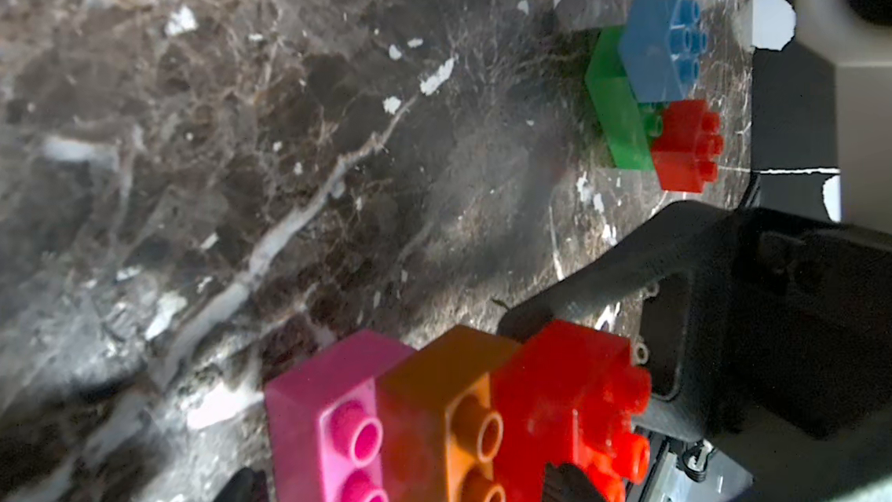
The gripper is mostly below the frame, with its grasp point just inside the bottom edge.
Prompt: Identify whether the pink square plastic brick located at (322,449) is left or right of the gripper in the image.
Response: left

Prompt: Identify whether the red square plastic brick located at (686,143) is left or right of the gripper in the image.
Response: right

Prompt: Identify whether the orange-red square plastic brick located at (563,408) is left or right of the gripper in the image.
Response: right

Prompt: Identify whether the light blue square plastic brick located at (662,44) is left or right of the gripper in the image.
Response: right

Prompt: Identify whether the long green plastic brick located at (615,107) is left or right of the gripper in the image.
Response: right

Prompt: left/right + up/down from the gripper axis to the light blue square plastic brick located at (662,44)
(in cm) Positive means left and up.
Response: -10.4, 4.1

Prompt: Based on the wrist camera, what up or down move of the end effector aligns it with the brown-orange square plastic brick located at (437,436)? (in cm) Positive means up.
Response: 0.1

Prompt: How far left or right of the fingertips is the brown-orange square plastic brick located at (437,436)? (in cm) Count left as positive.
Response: -0.8

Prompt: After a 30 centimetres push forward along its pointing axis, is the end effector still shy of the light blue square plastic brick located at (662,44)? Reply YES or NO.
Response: NO.

